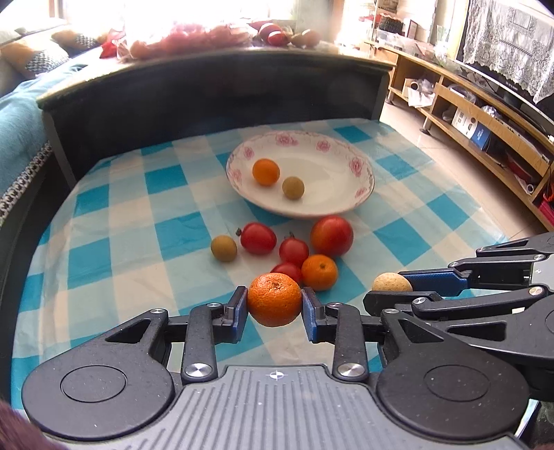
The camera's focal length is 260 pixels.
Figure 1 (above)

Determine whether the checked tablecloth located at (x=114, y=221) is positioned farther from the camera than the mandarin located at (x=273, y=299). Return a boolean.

True

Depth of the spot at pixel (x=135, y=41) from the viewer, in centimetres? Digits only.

26.4

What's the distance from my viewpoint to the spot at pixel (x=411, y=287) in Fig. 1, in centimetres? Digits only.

16.0

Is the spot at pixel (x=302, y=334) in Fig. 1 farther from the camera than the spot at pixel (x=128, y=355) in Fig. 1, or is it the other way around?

spot at pixel (x=302, y=334) in Fig. 1

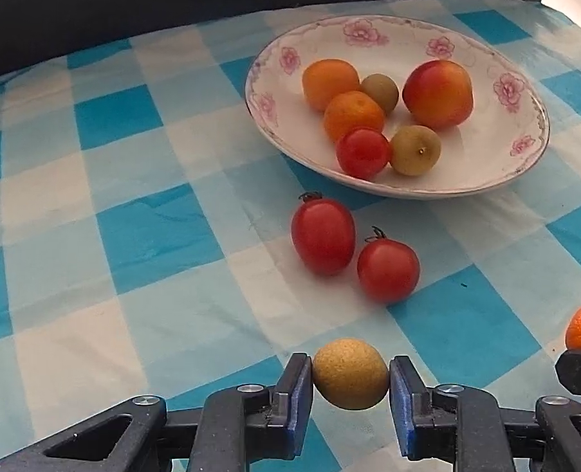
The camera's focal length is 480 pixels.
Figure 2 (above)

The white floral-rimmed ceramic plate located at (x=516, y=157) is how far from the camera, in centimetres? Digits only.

24.5

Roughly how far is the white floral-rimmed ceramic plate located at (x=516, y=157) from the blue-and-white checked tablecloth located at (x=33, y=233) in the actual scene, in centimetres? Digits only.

26.9

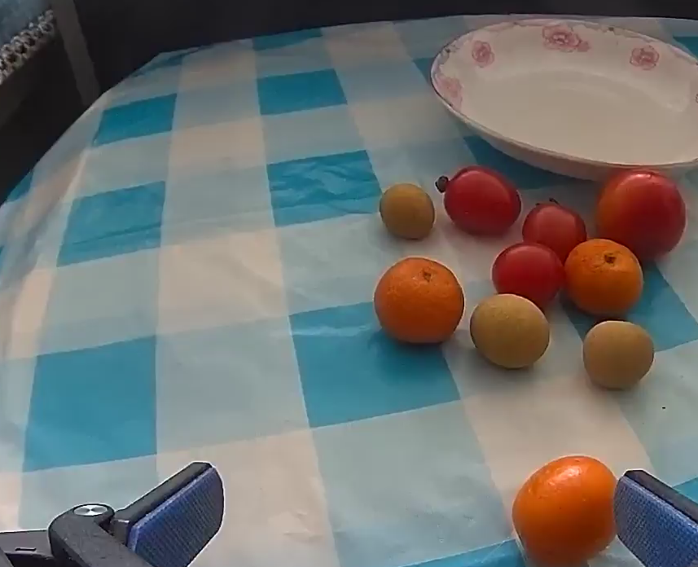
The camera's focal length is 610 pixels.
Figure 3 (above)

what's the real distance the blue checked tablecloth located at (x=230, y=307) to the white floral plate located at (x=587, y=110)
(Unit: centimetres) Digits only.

23.8

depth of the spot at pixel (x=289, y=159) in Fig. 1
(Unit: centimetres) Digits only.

35.9

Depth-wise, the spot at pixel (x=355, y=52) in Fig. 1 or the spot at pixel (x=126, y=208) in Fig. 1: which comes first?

spot at pixel (x=126, y=208) in Fig. 1

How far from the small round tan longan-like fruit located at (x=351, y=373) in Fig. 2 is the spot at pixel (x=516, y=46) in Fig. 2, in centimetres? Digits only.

36.0

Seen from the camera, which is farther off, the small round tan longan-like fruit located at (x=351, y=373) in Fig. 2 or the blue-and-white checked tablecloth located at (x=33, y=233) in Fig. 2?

blue-and-white checked tablecloth

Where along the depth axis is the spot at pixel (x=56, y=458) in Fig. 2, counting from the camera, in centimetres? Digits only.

7.1

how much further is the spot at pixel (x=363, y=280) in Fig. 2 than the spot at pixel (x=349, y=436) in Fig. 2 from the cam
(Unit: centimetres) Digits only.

3.2

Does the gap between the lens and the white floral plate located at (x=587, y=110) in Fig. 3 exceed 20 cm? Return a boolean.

True

